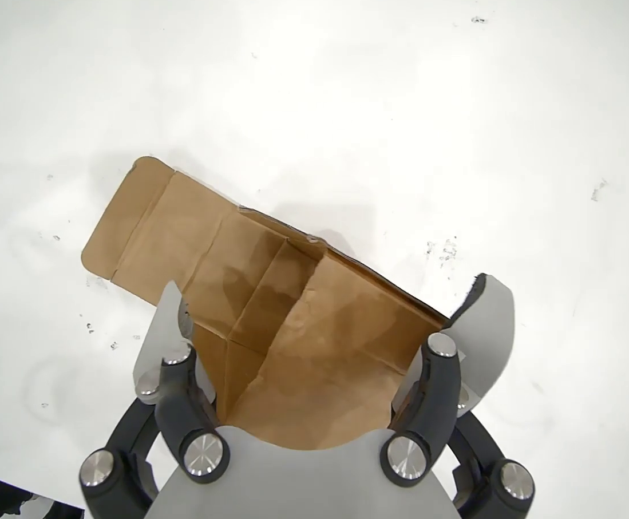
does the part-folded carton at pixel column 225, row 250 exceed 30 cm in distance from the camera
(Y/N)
N
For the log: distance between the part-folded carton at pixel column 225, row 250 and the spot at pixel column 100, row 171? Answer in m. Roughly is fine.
Approximately 0.10 m
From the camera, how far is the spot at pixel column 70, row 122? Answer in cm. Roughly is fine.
Approximately 18 cm
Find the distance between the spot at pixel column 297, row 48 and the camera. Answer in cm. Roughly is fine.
Approximately 19 cm
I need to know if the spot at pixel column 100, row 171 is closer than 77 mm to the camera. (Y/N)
N
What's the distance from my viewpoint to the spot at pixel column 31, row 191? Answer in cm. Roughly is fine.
Approximately 18 cm
